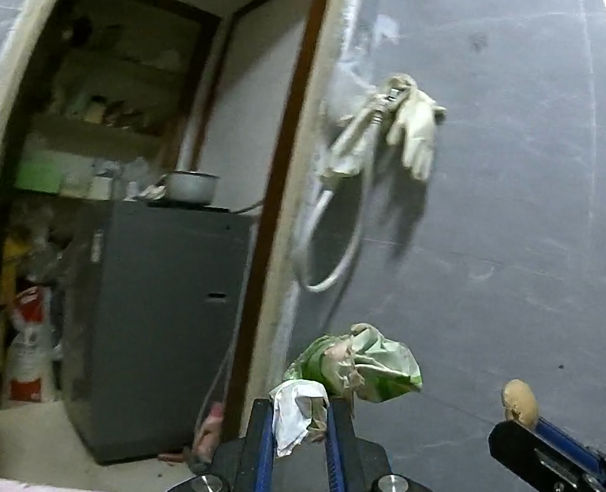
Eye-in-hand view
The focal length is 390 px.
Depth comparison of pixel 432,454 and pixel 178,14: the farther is pixel 178,14.
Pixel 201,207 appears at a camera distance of 1.26 meters.
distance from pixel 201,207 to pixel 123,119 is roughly 0.95 meters
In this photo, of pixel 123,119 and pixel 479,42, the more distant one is pixel 123,119.
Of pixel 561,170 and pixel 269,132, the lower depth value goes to pixel 561,170.
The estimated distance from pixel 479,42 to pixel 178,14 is 1.77 meters.
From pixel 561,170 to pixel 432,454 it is 0.62 meters.
